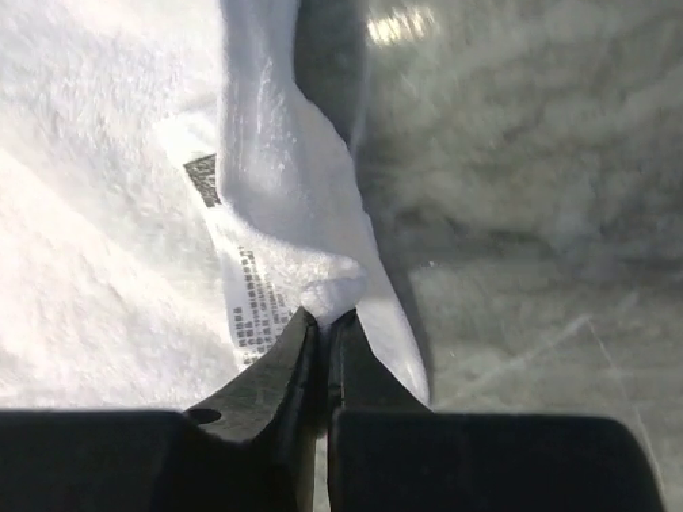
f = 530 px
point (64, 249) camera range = 21.5 centimetres
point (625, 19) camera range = 13.2 centimetres
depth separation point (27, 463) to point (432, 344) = 15.5 centimetres
